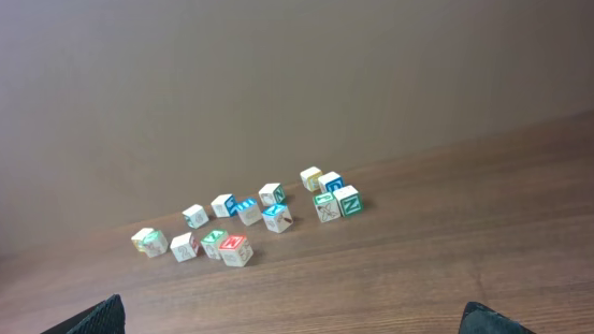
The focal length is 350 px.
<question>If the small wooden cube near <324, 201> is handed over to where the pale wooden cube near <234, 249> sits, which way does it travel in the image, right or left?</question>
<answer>left</answer>
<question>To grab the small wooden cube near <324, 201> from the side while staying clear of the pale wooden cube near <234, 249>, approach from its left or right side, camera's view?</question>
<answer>right</answer>
